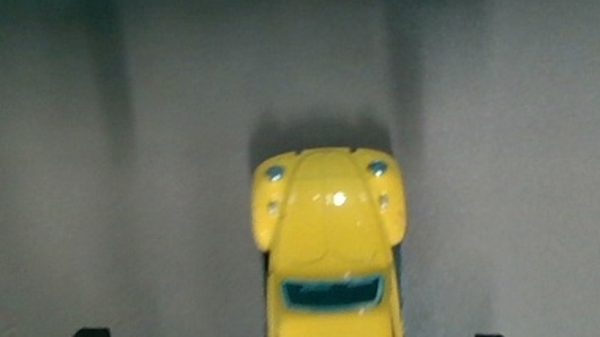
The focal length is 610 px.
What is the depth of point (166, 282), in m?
0.215
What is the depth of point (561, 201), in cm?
21.2
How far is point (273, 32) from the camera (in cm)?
19.8
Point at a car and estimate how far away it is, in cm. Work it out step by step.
Location: (330, 296)
Endpoints: (266, 306), (402, 302)
Size in pixels = sqrt((402 - 266)**2 + (306 - 302)**2) = 136 px
Real size ~ 3.9 cm
Depth = focal length * real size / size in pixels = 610 * 3.9 / 136 = 17.5 cm
